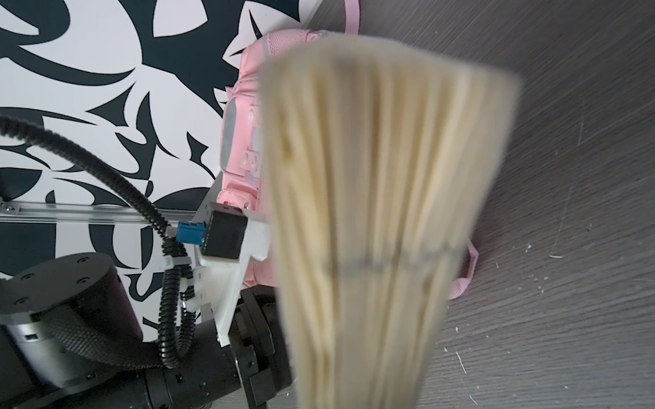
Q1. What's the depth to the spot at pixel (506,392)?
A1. 21.9 cm.

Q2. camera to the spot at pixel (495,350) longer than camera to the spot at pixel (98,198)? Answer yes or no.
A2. No.

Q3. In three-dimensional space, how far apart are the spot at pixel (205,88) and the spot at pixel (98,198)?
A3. 43.9 cm.

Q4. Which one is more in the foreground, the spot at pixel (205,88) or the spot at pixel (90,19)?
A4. The spot at pixel (90,19).

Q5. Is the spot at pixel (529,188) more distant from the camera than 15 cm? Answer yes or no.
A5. Yes.

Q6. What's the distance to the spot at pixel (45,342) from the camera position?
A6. 17.6 cm.

